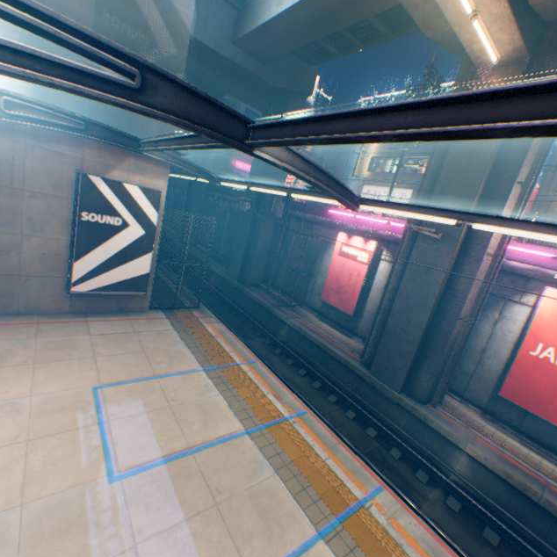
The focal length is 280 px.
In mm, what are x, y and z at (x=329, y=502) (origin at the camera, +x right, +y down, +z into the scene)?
(1163, 5041, 6330)

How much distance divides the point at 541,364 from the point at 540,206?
20456mm

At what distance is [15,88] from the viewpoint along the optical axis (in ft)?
28.2

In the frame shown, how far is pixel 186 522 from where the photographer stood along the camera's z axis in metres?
5.24

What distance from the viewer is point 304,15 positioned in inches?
459

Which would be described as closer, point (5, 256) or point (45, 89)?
point (45, 89)

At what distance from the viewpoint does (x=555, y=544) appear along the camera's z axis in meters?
7.76

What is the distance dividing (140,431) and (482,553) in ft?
30.8

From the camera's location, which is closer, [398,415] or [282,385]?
[282,385]

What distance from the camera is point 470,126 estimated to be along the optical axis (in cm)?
204

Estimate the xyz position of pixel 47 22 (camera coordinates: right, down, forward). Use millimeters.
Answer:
(-2265, -2508, 2763)

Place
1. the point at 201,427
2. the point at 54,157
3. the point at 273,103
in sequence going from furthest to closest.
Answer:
the point at 273,103 → the point at 54,157 → the point at 201,427

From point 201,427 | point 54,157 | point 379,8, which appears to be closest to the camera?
point 201,427

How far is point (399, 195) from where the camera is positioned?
96.3 feet

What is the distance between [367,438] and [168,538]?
772cm

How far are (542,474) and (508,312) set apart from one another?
5442mm

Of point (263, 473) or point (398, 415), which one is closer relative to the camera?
point (263, 473)

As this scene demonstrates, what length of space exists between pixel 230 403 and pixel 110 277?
22.6ft

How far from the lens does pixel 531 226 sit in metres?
4.13

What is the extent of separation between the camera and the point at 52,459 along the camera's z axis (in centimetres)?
574

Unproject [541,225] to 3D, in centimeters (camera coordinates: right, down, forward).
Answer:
(380, -77, 404)

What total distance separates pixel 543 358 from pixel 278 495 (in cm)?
1017

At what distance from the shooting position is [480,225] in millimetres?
4581
